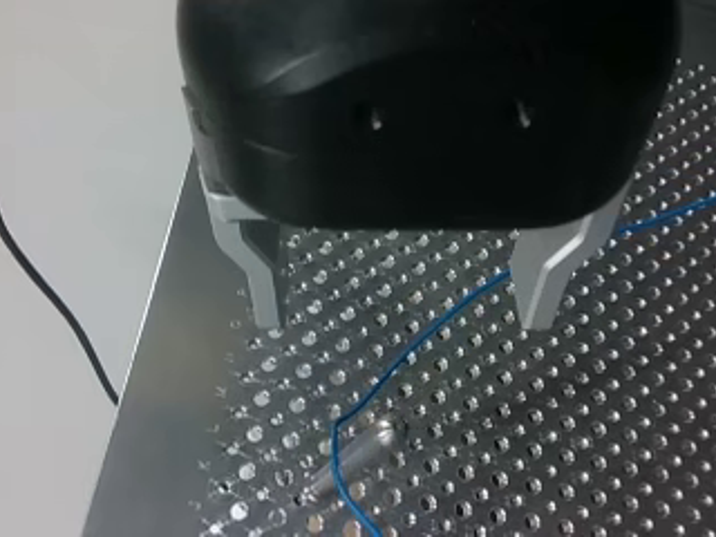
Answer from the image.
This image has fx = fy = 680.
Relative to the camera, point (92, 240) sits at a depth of 395 mm.
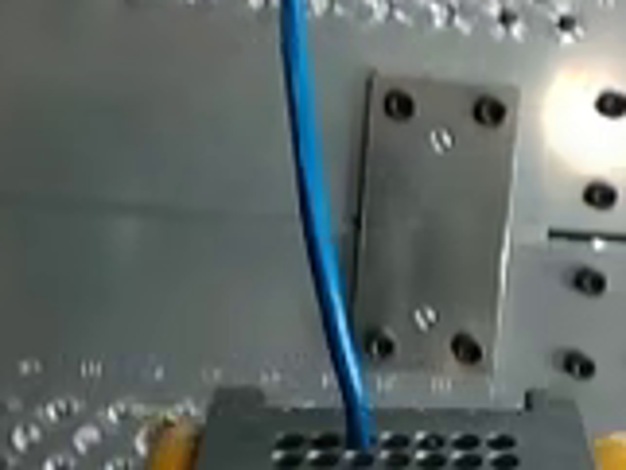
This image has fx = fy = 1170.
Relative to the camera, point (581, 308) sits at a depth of 405 mm.
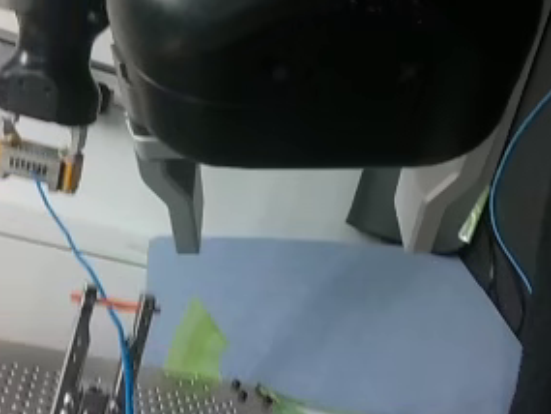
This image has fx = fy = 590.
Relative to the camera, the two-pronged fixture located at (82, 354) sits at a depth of 246 mm.
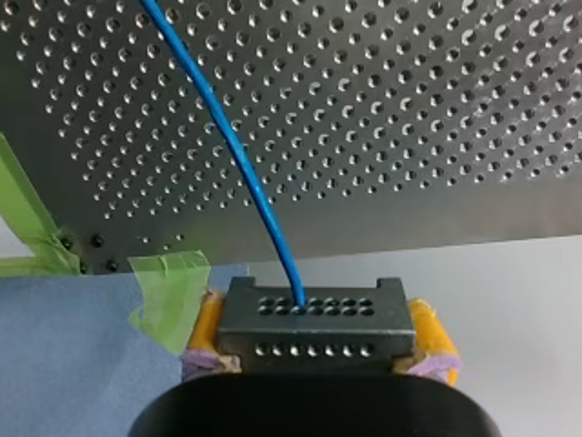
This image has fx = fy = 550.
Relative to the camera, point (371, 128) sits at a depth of 378 mm.
